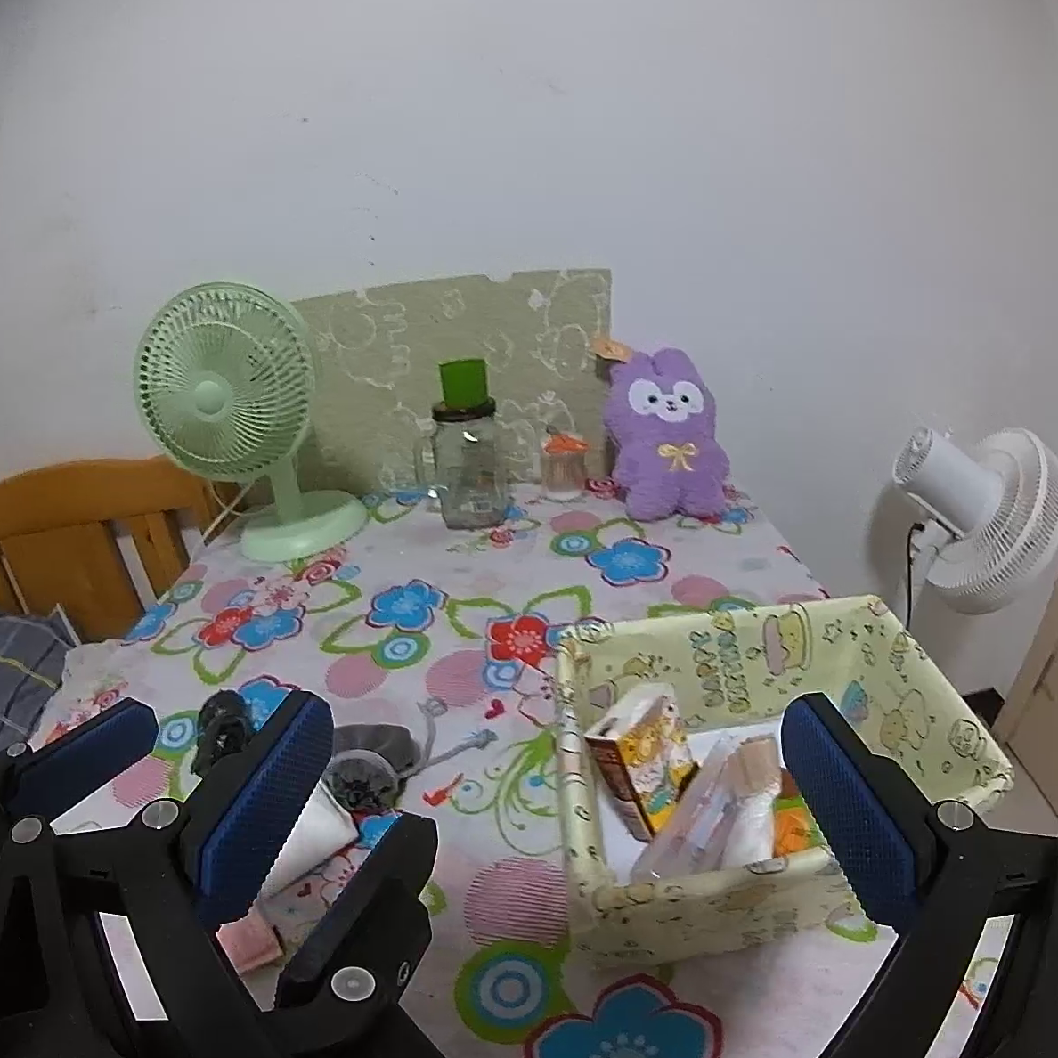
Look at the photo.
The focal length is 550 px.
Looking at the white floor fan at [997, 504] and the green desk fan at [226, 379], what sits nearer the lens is the green desk fan.
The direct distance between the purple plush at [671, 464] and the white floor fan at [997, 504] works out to 48.4 centimetres.
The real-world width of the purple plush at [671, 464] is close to 11.9 centimetres.
